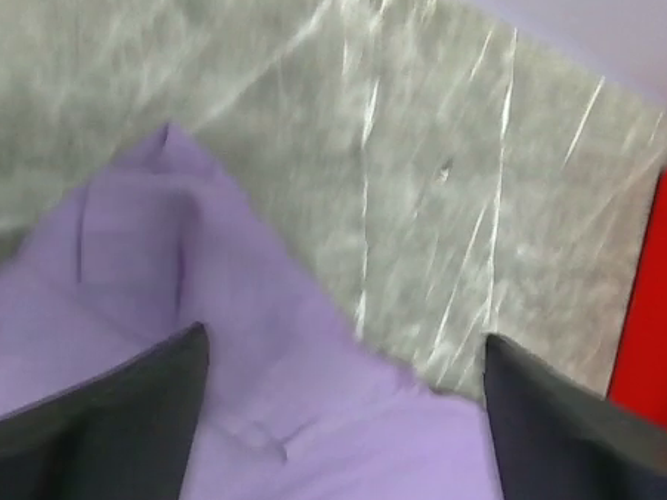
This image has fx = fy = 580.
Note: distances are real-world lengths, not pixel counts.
Q1. Compute the norm of the vector from the spot at <521, 9> to the spot at <401, 203>.
A1. 13.4 cm.

Q2. Estimate how far from the lens the spot at <178, 488> is.
A2. 12.7 cm.

Q3. From where this photo was taken, how far away is the spot at <5, 309>?
A3. 22.7 cm.

Q4. For this image, is the spot at <77, 244> less than 14 cm away from the camera?
A4. No.

Q5. So how far away from us is the spot at <401, 203> in this picture?
A5. 31.7 cm.

Q6. Tell me if the spot at <494, 369> is beyond 6 cm from the camera.
A6. Yes.

